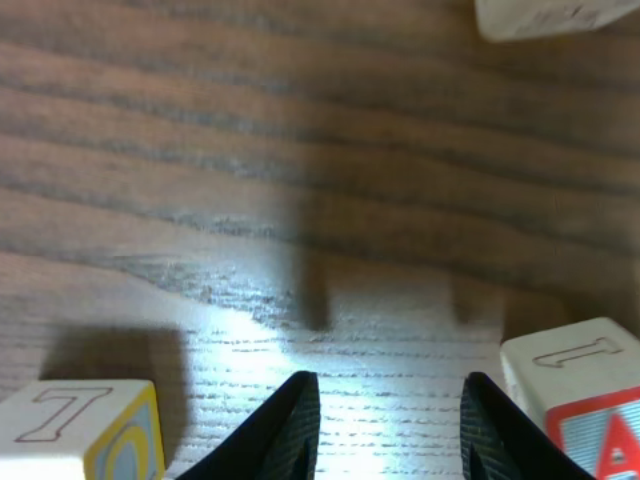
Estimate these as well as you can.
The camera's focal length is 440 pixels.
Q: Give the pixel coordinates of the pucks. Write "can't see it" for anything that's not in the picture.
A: can't see it
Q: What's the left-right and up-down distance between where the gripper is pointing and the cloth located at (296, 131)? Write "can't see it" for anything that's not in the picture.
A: can't see it
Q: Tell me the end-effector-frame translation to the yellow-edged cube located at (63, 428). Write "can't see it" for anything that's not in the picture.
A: left by 6.7 cm, then down by 0.3 cm, then back by 0.7 cm
